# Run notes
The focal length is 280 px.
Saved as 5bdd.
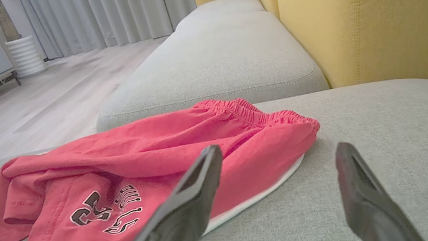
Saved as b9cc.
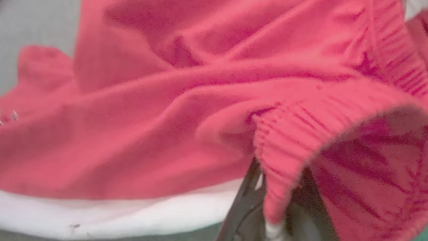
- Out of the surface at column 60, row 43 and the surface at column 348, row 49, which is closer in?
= surface at column 348, row 49
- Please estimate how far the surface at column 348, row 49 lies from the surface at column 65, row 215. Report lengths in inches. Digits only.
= 6.5
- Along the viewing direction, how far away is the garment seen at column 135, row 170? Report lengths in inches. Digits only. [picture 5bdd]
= 11.1
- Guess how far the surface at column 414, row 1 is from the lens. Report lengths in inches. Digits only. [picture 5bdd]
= 17.8
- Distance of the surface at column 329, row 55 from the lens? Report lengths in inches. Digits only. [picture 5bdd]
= 24.9
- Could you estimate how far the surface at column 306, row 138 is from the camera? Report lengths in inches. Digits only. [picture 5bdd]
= 10.9
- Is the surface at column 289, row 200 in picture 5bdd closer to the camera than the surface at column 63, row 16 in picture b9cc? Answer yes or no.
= yes
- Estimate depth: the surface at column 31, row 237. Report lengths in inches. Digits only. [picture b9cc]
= 7.1
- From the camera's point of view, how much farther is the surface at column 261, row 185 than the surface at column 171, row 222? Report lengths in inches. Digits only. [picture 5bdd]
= 6.9
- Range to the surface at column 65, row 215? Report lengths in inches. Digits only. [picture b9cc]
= 6.3
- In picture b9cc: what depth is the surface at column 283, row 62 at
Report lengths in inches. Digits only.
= 5.3
